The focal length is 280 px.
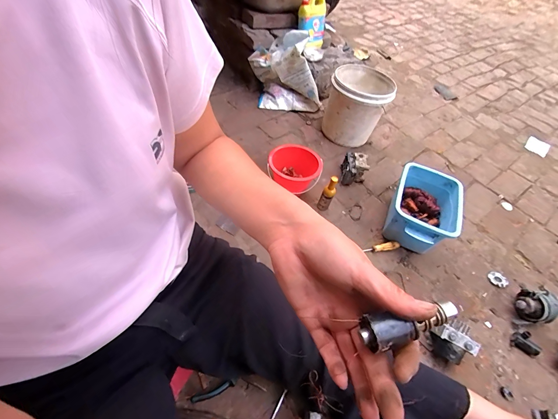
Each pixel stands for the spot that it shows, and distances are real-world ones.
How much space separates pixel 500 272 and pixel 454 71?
5.236 ft

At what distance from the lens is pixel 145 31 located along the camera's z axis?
19.1 centimetres

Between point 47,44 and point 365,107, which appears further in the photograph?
point 365,107

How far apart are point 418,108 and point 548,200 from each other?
763 mm

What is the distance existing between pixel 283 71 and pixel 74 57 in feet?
4.119

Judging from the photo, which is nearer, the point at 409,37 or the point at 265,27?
the point at 265,27

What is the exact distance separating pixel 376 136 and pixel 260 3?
32.67 inches

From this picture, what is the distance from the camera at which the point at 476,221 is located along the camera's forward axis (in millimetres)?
1074

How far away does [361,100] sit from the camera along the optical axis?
43.00 inches

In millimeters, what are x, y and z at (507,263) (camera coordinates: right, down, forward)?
(772, 183, 962)

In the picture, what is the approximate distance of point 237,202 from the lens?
29.7cm

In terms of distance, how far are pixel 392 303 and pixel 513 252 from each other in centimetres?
109.2

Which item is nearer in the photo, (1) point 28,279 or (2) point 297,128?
(1) point 28,279

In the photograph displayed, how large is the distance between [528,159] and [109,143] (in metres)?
1.820

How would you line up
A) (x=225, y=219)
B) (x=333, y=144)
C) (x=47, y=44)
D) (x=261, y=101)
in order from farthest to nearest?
(x=261, y=101) > (x=333, y=144) > (x=225, y=219) > (x=47, y=44)

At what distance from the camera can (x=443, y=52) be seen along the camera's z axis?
6.818 feet

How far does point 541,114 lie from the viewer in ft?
5.515

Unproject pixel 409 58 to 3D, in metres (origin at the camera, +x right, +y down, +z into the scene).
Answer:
(0.974, -1.127, 2.072)

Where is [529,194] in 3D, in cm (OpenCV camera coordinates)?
(106.3, -6.5, 120.6)

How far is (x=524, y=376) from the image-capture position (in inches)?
29.04

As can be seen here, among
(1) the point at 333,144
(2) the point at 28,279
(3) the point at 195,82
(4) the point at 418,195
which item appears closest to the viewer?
(2) the point at 28,279

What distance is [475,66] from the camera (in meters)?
2.018

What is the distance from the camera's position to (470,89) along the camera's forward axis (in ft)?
5.918
